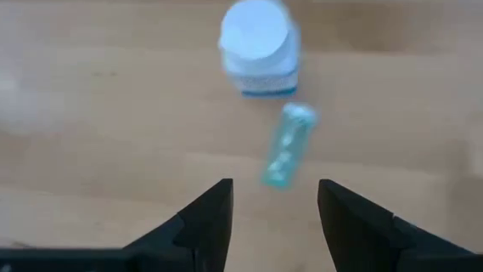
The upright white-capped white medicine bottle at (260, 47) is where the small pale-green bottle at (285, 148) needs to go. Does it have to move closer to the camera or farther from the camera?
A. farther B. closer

B

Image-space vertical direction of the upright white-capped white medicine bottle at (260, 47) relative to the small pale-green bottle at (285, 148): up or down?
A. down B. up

B

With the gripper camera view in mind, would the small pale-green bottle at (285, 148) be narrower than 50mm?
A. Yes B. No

A

